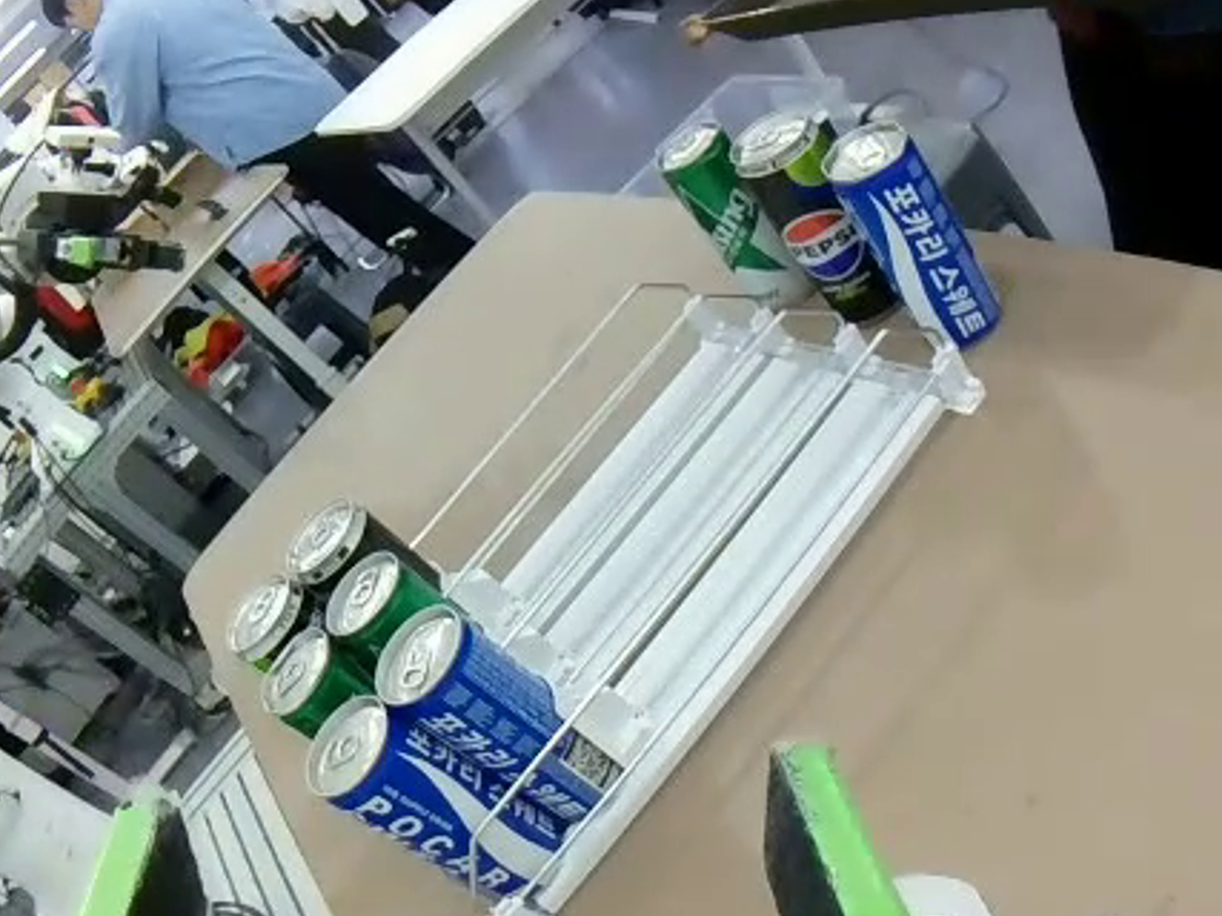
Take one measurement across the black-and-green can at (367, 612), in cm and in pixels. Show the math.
Real span ≈ 5.4 cm
Edge pixels: (335, 641), (414, 571)
Apparent span = √((414 - 335)² + (641 - 571)²) = 106 px
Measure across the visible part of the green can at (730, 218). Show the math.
Real span ≈ 13.3 cm
Edge pixels: (682, 132), (778, 304)
Apparent span = √((778 - 682)² + (304 - 132)²) = 197 px
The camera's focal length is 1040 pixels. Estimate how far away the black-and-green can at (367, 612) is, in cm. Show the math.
Depth = focal length · real span / apparent span = 1040 · 5.4 / 106 = 53.0 cm
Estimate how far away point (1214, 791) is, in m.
0.332
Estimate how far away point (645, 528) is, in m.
0.637
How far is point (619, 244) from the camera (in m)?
0.917
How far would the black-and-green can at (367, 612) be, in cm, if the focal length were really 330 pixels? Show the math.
Depth = focal length · real span / apparent span = 330 · 5.4 / 106 = 16.8 cm
